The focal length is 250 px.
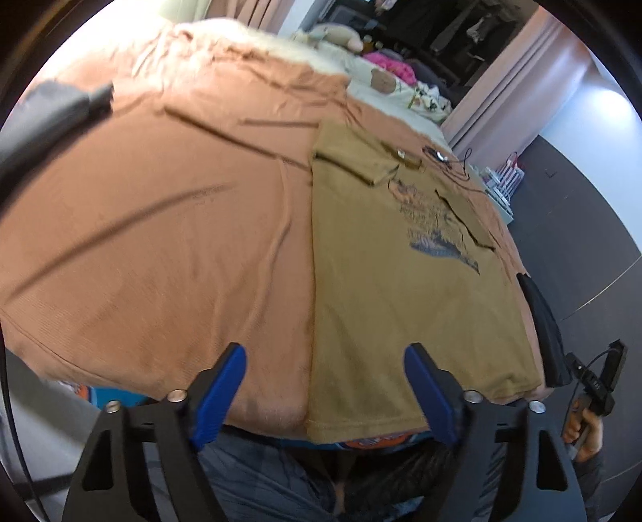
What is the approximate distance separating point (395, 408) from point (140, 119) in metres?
0.482

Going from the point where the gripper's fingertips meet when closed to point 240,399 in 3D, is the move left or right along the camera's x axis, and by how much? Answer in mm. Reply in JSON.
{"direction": "left", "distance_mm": 54}

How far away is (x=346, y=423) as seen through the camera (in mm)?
160

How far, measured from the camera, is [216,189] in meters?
0.231

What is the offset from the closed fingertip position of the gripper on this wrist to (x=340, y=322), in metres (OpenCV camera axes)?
(0.016, 0.004, 0.077)

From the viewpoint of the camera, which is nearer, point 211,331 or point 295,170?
point 211,331

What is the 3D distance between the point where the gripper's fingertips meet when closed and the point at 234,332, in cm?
7.1

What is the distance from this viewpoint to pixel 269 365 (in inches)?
6.49

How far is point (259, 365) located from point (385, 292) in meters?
0.154

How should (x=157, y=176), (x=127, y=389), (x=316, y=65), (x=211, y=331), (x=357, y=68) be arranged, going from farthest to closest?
1. (x=357, y=68)
2. (x=316, y=65)
3. (x=157, y=176)
4. (x=211, y=331)
5. (x=127, y=389)

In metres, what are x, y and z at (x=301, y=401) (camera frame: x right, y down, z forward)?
(-0.015, 0.090, 0.161)

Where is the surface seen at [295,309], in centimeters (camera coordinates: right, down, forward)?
(-2.2, 2.7, 20.0)

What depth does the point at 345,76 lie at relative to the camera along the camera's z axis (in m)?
0.681

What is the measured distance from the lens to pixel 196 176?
0.742 ft

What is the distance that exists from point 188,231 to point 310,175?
0.652 feet

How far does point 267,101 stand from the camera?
45.1 centimetres

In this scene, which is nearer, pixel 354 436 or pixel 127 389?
pixel 127 389

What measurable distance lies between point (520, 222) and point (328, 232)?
1.882 metres

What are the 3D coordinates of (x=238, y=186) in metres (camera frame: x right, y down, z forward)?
(-0.092, -0.099, 0.248)

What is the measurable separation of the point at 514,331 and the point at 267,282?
0.441 m

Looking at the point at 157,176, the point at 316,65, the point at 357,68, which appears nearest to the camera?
the point at 157,176

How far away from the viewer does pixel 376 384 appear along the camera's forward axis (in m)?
0.189

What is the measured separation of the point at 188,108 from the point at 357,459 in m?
0.866

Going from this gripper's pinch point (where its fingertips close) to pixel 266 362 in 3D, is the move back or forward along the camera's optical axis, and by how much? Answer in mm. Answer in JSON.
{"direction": "forward", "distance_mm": 35}

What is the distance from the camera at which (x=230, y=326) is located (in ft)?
0.544

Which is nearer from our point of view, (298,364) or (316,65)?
(298,364)

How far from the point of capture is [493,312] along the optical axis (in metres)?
0.340
